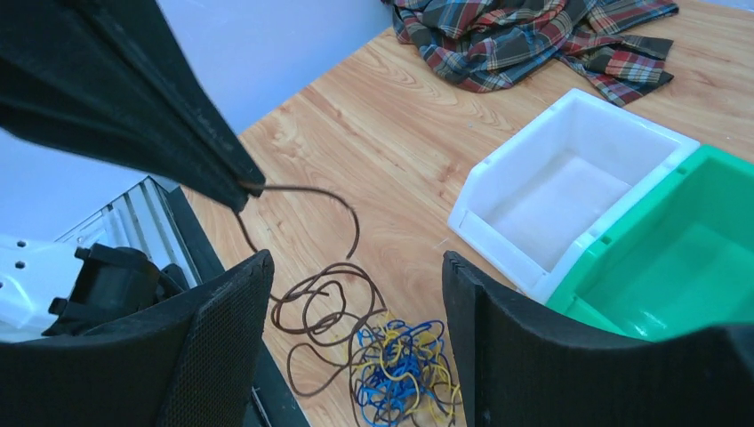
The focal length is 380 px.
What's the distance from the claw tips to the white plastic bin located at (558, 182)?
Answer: 0.340 m
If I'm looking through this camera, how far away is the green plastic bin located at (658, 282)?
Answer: 0.331 m
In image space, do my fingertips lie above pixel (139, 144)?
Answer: No
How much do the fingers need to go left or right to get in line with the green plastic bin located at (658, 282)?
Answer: Right by 0.255 m
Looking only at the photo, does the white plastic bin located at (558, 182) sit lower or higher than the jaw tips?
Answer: Higher
